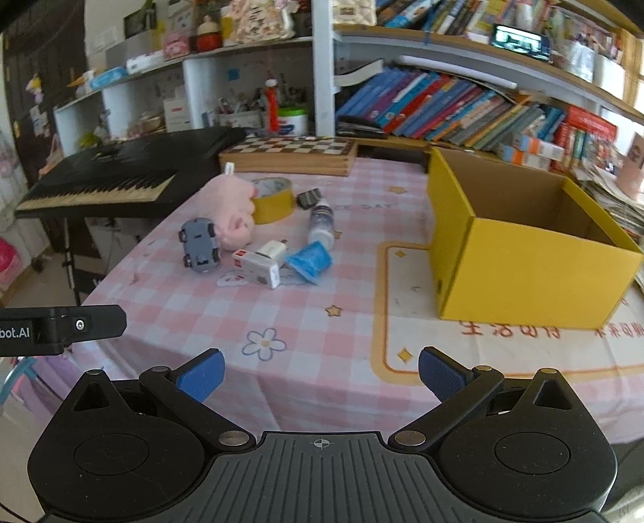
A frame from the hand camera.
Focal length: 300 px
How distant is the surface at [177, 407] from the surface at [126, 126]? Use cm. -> 123.5 cm.
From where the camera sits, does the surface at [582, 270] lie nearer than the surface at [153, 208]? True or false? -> True.
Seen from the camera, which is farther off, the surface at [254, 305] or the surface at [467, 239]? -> The surface at [254, 305].
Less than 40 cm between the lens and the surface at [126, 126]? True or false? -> False.
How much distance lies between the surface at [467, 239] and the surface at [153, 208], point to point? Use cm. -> 55.1 cm.
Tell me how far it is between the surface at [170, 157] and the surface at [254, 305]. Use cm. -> 55.4 cm.
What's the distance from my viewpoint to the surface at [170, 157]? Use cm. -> 63.3 cm.
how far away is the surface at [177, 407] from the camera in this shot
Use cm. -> 6.5 cm.
